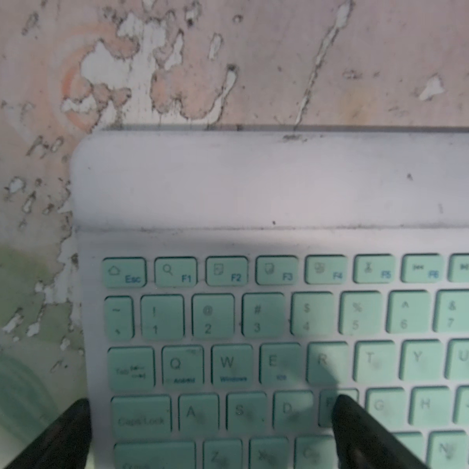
Find the depth of the green keypad at x=211, y=306. Measure in metres.
0.085
Give me the width of the green keypad at x=211, y=306, please. Measure in metres.
0.013
